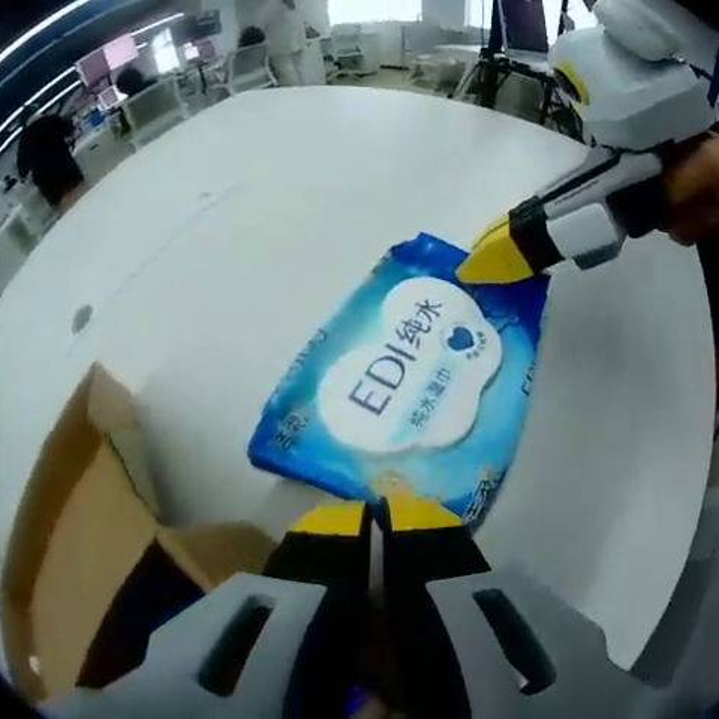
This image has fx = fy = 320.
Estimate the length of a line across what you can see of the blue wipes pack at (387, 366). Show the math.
Physical size ~ 11.6 cm
Edges: (311, 339), (526, 416)
Size in pixels = sqrt((526 - 311)**2 + (416 - 339)**2) = 228 px
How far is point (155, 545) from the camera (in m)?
0.07
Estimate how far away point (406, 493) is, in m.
0.13
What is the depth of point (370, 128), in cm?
37.7
